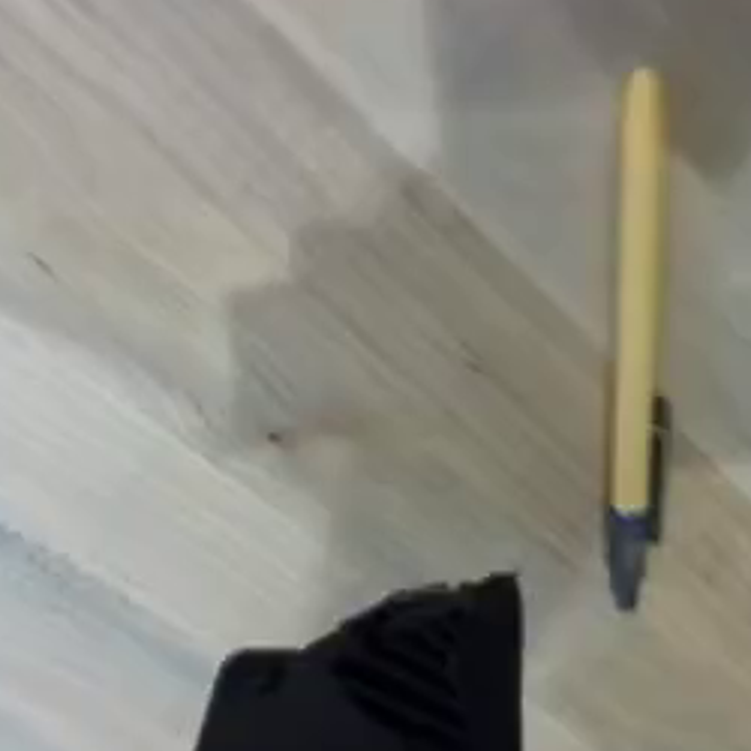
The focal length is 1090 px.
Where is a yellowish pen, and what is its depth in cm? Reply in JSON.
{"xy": [641, 413], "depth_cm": 29.0}
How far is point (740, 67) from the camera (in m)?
0.258
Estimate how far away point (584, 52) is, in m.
0.250
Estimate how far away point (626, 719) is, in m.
0.349
